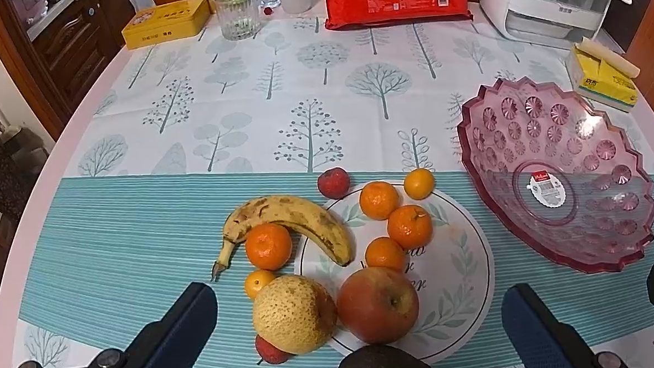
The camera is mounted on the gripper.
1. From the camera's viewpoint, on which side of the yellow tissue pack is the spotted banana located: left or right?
Left
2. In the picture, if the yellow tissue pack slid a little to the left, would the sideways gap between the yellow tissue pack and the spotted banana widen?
No
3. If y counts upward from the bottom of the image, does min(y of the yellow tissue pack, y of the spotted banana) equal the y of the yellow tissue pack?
No
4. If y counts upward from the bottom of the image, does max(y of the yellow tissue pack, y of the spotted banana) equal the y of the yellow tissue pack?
Yes
